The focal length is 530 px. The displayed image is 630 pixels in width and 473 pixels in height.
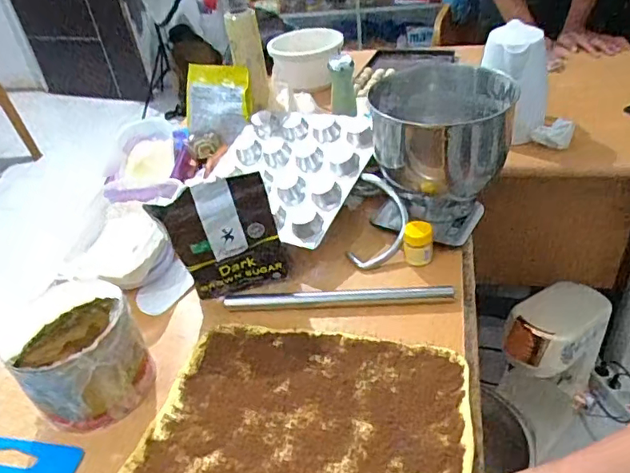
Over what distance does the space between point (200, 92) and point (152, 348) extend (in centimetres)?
55.3

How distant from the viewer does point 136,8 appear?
2.603 m

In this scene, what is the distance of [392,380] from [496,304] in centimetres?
92.5

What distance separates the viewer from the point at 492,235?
1.274 meters

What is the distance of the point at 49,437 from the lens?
685 millimetres

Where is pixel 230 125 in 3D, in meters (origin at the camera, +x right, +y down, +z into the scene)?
(-0.178, -0.236, 1.115)

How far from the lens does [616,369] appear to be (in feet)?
4.544

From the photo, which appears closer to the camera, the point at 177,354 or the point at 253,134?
the point at 177,354

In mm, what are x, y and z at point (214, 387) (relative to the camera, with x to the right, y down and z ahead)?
(-134, 202, 701)

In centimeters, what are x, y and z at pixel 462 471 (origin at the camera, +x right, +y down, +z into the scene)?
(16.2, 25.7, 57.7)

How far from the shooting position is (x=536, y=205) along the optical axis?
118.1 cm

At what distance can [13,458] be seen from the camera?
661 millimetres

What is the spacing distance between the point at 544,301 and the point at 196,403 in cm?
83.6

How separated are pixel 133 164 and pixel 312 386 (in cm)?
67.9

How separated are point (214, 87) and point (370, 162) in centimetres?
38.7

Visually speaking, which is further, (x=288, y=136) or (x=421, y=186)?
(x=288, y=136)

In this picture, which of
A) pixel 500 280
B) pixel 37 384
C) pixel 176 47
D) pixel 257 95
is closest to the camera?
pixel 37 384

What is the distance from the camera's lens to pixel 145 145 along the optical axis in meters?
1.123

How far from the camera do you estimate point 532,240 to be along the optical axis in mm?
1313

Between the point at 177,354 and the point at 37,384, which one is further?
the point at 177,354

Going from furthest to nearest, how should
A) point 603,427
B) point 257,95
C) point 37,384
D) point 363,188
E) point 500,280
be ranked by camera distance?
point 500,280 > point 603,427 > point 257,95 > point 363,188 > point 37,384

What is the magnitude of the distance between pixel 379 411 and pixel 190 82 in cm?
77.8

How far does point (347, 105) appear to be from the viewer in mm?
1089
